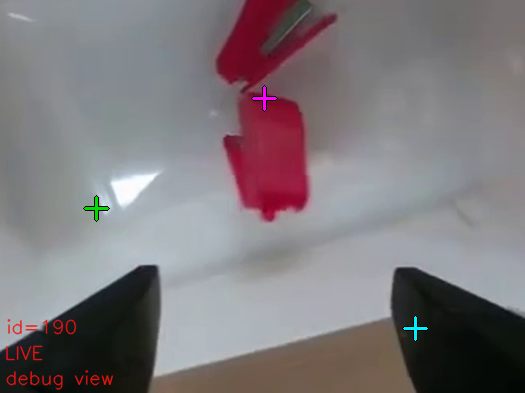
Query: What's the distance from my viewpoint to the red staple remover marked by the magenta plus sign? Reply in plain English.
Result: The depth of the red staple remover marked by the magenta plus sign is 181 mm.
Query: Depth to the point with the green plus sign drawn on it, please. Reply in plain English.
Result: The camera sees the point with the green plus sign drawn on it at a depth of 204 mm.
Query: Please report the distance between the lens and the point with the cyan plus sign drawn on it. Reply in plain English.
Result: The point with the cyan plus sign drawn on it appears at a camera distance of 97 mm.
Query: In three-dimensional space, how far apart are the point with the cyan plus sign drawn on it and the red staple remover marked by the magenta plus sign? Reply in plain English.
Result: The Euclidean distance from the point with the cyan plus sign drawn on it to the red staple remover marked by the magenta plus sign measures 107 mm.
